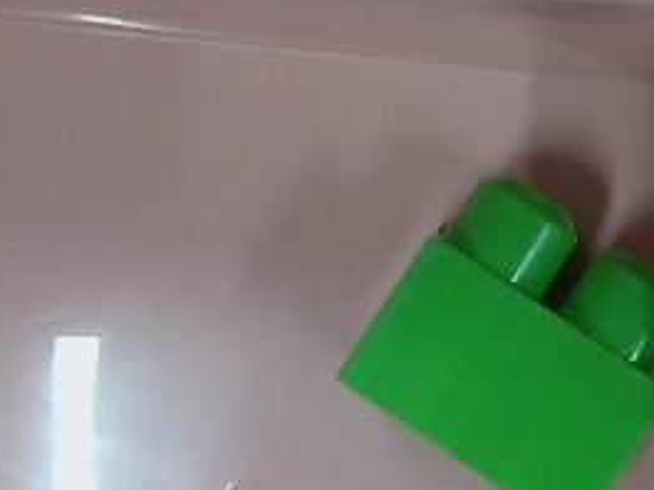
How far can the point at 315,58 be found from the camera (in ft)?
0.929

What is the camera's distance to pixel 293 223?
288 millimetres

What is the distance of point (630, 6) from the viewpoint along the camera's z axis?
0.578 feet

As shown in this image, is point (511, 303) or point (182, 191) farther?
point (182, 191)

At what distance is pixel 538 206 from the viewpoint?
0.256m

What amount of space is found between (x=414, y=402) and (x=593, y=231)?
2.46 inches

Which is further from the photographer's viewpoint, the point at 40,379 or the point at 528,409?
the point at 40,379

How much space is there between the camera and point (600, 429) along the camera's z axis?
0.248m

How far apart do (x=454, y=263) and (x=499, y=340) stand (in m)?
0.019

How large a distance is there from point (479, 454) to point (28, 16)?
0.152 m

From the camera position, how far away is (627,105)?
27.2 cm

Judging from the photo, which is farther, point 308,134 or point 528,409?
point 308,134

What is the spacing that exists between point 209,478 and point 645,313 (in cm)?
11.7

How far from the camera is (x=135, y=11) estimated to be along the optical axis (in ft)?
0.871

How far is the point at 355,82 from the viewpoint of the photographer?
28.2 centimetres

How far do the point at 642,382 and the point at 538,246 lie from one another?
0.122ft

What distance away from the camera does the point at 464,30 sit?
0.755 ft

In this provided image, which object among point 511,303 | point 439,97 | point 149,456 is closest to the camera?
point 511,303

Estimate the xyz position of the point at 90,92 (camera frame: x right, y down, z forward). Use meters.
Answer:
(-0.057, -0.038, 0.293)

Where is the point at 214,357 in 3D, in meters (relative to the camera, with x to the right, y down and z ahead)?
(-0.027, 0.027, 0.294)

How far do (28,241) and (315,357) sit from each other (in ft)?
0.250

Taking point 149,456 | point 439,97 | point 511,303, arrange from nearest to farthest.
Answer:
point 511,303
point 439,97
point 149,456

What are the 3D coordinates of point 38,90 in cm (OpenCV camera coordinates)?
(-7.0, -3.8, 29.5)
